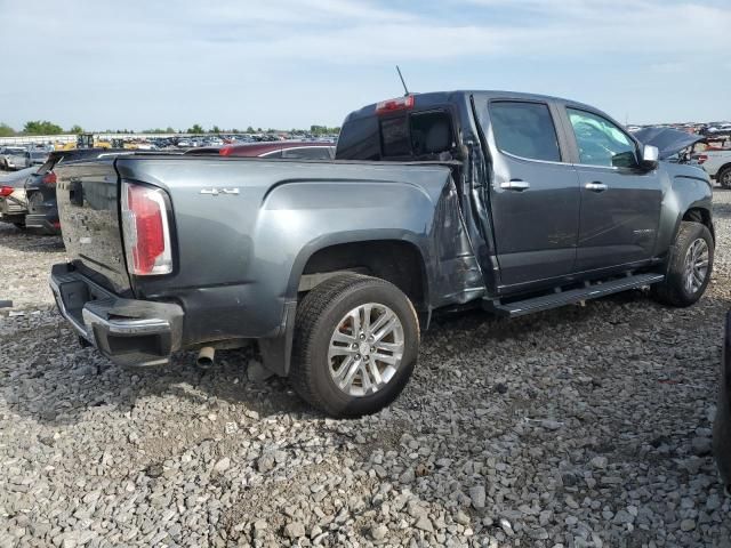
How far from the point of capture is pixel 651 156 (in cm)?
495

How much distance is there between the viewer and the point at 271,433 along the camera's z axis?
134 inches

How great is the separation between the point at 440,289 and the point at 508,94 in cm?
158

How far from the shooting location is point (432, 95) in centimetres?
429

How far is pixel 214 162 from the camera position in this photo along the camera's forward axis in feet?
9.59

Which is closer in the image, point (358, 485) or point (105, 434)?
point (358, 485)

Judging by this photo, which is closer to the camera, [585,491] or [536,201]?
[585,491]

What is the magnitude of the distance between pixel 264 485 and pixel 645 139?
8.01 meters

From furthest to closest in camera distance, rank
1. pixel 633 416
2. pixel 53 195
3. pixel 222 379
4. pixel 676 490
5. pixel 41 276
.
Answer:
pixel 53 195, pixel 41 276, pixel 222 379, pixel 633 416, pixel 676 490

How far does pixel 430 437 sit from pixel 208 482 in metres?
1.17

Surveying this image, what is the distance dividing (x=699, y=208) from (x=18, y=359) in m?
6.06

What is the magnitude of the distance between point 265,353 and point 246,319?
359 millimetres

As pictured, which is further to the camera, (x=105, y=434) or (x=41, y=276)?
(x=41, y=276)

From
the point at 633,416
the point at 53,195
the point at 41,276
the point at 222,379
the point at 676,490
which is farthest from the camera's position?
the point at 53,195

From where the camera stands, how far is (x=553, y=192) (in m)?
4.36

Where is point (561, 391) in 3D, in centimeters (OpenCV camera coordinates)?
(123, 74, 384)

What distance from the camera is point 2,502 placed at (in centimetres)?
285

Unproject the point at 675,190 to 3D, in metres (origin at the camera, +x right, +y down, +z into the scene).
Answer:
(2.76, -0.75, 5.43)

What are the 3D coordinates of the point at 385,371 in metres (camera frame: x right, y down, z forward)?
(0.12, 0.57, 3.57)

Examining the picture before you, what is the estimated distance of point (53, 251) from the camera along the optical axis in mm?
9727

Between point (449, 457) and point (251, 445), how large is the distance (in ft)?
3.46

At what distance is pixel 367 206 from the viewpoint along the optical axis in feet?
11.2

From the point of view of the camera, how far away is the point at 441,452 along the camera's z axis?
3.16 meters
